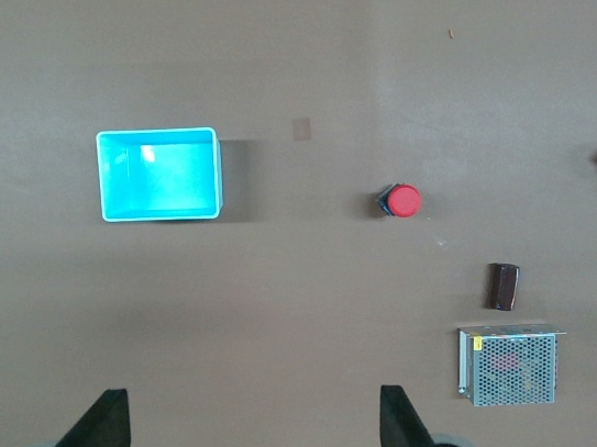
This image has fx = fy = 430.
Query: Point to any box. (Use 'N/A' if it's out of view.)
Result: 159,175
Query: Estimate depth: the button. Round it. Write numbers in words. (Use 'N/A' if it's out of view.)
Result: fifty-one centimetres
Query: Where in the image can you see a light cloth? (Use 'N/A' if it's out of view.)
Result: N/A
